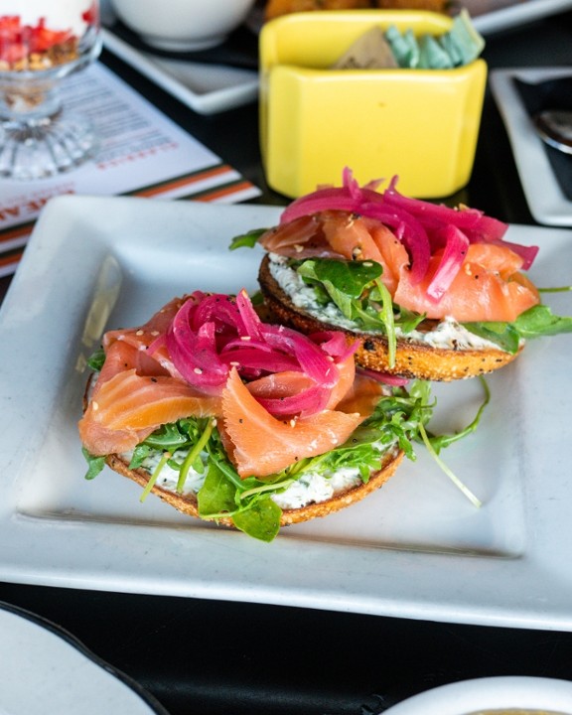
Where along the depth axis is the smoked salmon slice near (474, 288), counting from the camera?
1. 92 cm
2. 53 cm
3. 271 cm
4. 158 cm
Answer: 2
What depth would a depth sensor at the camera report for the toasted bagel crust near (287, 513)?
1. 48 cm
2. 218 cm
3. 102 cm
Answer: 1
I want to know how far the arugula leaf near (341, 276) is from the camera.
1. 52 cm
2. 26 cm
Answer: 1
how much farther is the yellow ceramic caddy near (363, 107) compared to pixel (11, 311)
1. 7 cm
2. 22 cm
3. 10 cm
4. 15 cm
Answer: 3
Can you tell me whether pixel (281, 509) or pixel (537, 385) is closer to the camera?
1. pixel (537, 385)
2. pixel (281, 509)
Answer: 2
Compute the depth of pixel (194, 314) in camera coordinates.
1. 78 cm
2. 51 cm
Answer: 2
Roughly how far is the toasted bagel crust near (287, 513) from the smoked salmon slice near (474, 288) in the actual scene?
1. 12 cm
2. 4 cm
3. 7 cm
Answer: 1
